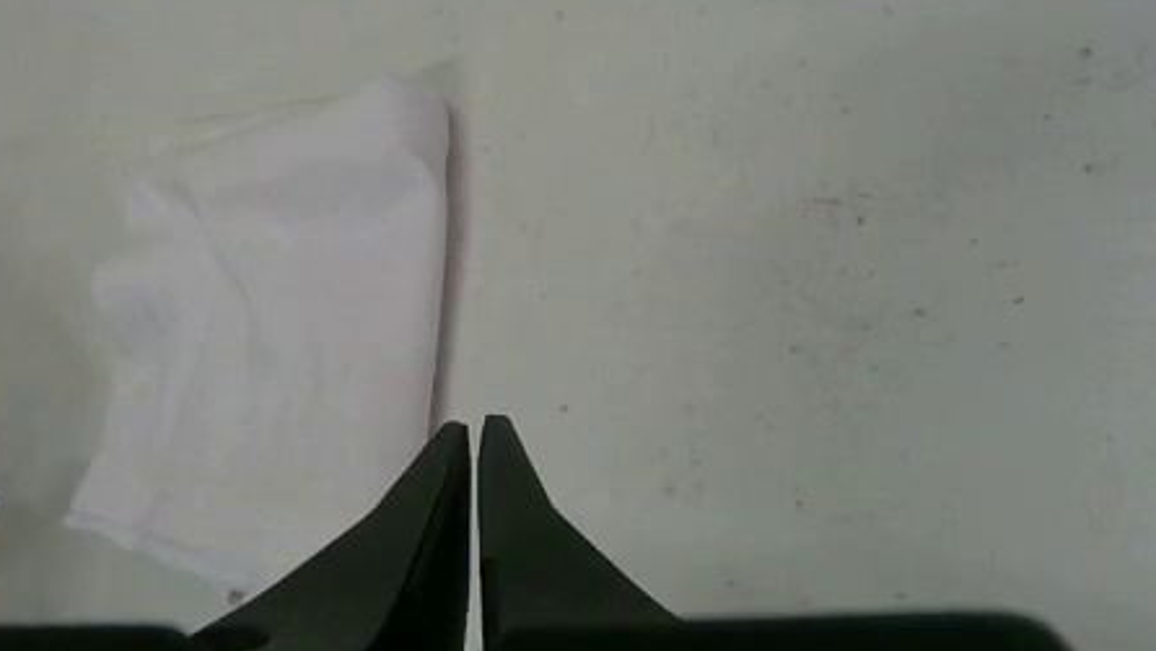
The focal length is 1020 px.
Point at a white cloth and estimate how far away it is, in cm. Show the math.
Pixel: (273, 299)
Opposite edges: (236, 589), (288, 112)
Apparent span = sqrt((288 - 236)**2 + (589 - 112)**2) = 480 px
Real span ~ 15.9 cm
Distance from the camera = focal length * real span / apparent span = 1020 * 15.9 / 480 = 33.8 cm
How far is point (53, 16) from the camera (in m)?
0.518
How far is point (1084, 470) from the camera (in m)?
0.185
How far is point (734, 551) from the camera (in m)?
0.228
